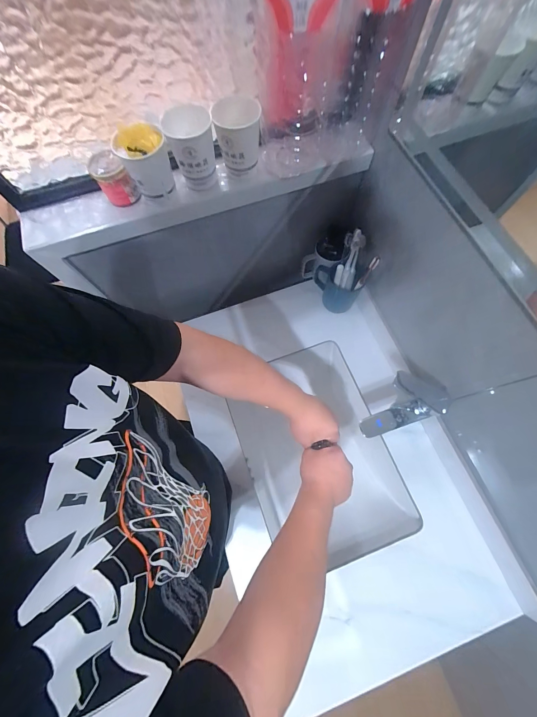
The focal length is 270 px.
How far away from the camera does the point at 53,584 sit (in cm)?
17.1

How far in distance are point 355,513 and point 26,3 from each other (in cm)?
91.2

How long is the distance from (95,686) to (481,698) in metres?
2.549

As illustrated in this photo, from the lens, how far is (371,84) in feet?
1.195

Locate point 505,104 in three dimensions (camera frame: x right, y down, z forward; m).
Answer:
(0.412, -0.442, 0.470)

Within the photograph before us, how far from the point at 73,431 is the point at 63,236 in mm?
364

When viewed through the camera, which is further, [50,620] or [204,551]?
[204,551]

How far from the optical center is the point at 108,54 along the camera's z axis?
0.313m

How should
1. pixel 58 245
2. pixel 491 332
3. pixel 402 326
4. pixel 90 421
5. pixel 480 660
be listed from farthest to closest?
pixel 480 660
pixel 402 326
pixel 491 332
pixel 58 245
pixel 90 421

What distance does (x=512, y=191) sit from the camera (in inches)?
27.50

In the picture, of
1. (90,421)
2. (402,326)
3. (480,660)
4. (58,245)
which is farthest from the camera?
(480,660)

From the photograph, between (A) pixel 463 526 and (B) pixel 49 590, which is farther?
(A) pixel 463 526

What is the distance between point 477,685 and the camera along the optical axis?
1567 millimetres

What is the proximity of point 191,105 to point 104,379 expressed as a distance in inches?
15.77

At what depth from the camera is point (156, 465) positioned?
0.300 metres

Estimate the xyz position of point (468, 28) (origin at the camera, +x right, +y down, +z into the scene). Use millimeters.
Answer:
(285, -469, 383)

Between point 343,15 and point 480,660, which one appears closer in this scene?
point 343,15

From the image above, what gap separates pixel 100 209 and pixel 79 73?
0.159m

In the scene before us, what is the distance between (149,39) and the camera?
0.305m

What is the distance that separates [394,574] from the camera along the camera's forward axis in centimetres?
52.2

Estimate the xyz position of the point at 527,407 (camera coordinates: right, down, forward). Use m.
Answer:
(0.515, 0.097, 0.537)

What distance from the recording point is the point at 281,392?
42.9 centimetres

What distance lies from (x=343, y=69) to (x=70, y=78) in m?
0.332
